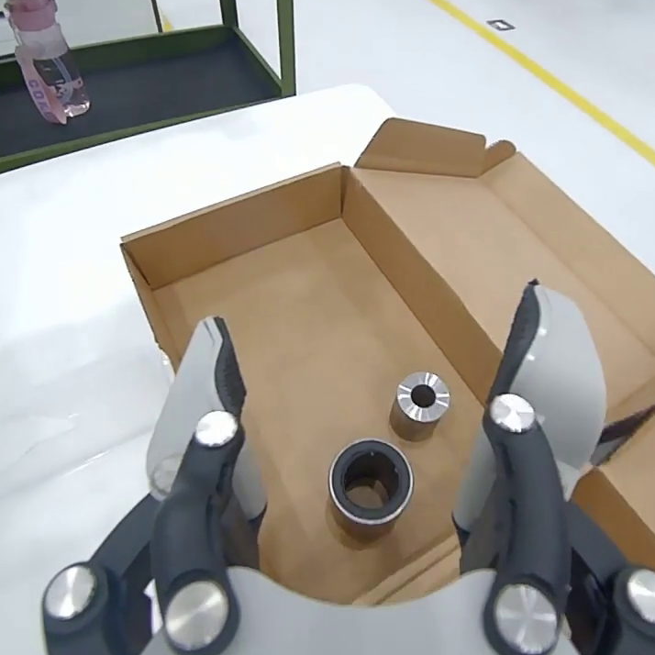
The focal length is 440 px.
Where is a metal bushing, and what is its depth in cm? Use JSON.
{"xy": [370, 479], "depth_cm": 29.7}
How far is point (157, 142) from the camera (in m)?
0.52
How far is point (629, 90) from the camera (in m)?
1.90
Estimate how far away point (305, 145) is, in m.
0.53
